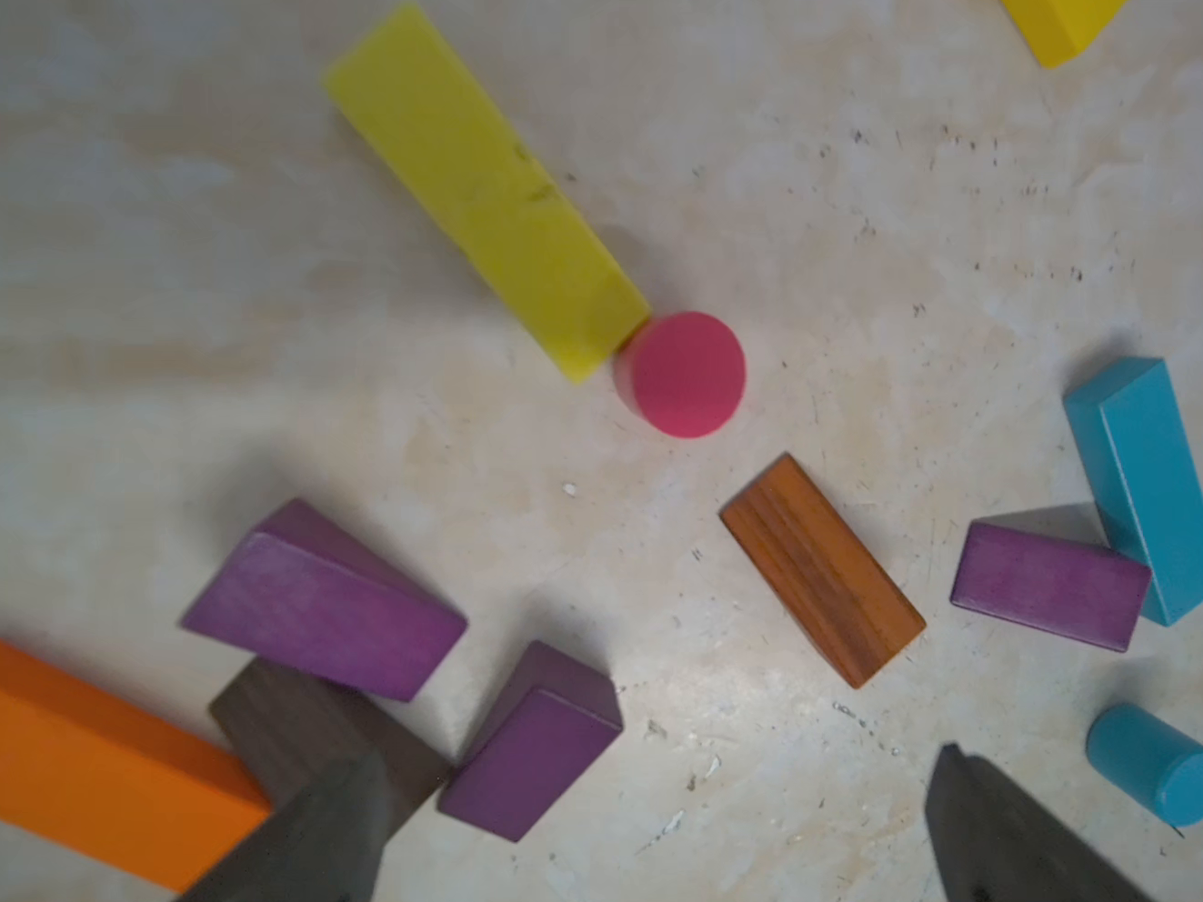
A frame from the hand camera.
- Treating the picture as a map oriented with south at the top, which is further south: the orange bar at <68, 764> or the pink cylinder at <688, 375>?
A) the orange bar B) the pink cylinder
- B) the pink cylinder
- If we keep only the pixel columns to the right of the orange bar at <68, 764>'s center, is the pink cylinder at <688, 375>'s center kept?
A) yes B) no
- A) yes
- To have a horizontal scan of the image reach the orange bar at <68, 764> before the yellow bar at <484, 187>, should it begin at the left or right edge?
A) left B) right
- A) left
